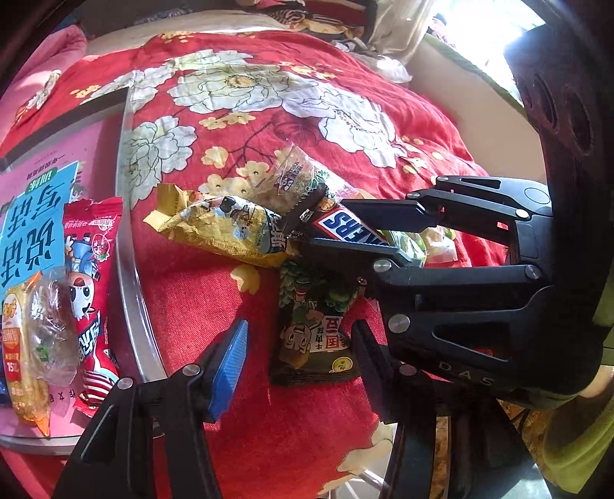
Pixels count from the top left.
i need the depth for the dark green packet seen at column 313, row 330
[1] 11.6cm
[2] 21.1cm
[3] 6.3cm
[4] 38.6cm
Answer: 1
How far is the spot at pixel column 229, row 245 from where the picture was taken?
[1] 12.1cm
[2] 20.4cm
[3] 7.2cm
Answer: 1
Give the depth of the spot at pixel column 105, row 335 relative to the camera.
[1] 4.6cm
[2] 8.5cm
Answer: 2
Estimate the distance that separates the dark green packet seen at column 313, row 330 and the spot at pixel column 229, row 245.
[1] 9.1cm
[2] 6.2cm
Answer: 2
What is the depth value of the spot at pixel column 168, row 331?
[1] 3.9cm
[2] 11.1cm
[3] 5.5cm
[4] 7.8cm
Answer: 2
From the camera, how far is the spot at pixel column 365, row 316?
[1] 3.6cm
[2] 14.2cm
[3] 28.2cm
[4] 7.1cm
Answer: 2
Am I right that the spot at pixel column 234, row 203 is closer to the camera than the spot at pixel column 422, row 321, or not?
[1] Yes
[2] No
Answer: 2
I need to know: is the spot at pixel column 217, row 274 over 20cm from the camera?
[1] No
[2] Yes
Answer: 1
